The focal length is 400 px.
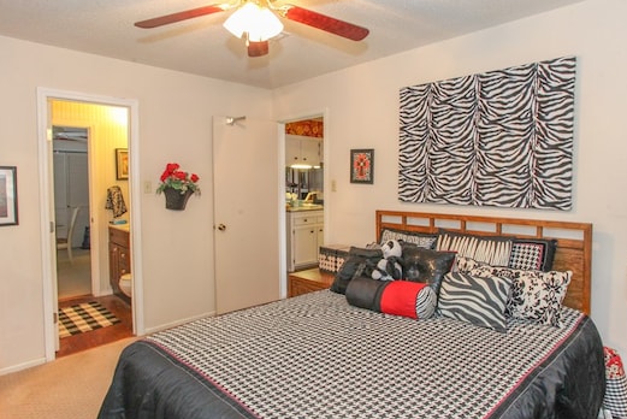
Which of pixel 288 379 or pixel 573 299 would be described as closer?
pixel 288 379

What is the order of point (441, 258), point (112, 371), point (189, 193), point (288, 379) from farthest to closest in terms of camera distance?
point (189, 193)
point (112, 371)
point (441, 258)
point (288, 379)

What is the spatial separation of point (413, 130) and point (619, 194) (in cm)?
148

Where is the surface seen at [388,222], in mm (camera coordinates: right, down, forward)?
(662, 110, 3506)

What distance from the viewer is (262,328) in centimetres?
213

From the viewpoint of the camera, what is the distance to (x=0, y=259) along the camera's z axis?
3.08 m

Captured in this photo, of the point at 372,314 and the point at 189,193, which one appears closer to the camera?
the point at 372,314

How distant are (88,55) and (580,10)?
3.68 m

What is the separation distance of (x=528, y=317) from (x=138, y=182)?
330cm

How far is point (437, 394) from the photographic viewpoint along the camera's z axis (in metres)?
1.46

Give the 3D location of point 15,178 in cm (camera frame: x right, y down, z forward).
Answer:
(-225, -23, 310)

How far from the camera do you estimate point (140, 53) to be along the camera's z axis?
11.0 ft

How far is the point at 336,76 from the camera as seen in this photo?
390 cm

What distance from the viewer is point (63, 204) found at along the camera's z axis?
24.4ft

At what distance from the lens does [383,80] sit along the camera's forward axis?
3496mm

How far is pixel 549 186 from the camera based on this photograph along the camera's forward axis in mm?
2518

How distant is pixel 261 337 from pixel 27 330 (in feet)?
7.67

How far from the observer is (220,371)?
167 cm

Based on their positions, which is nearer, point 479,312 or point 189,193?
point 479,312

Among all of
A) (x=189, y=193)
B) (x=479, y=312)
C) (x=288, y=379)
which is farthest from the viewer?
(x=189, y=193)

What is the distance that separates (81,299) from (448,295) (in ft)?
14.5

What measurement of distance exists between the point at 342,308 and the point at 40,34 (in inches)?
114

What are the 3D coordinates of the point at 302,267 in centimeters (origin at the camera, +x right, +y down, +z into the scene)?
(-16, 88, 610)
